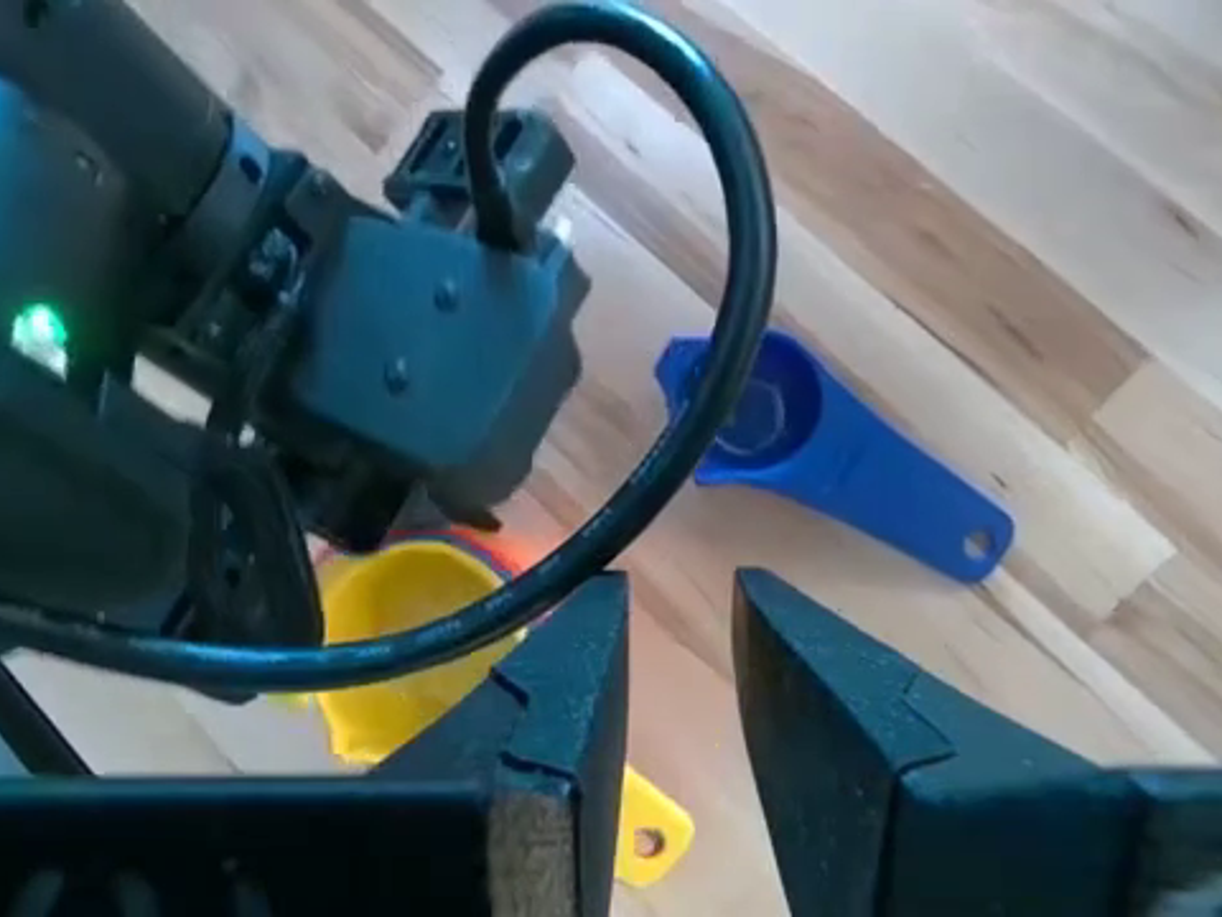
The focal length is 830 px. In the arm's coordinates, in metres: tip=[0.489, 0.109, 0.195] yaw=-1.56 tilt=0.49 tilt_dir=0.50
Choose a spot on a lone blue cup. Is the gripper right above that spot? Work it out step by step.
Lone blue cup: pixel (800, 447)
Where the gripper would land: (771, 546)
Offset right in the image ≈ 0.011 m
Offset up in the image ≈ 0.035 m
Image right, in the arm's axes = (cos(yaw), sin(yaw)) = (cos(-1.56), sin(-1.56)) = (0.011, -1.000)
Image up, in the arm's axes = (-sin(yaw), cos(yaw)) = (1.000, 0.011)
Move = offset right × image right + offset up × image up = 0.011 × (0.011, -1.000) + 0.035 × (1.000, 0.011) = (0.035, -0.011) m
New position = tip + move = (0.489, 0.109) + (0.035, -0.011) = (0.524, 0.098) m
Distance to move = √(0.035² + (-0.011)²) = 0.037 m
Lined up (within 0.02 m)? 0.037 ≥ 0.02, so no
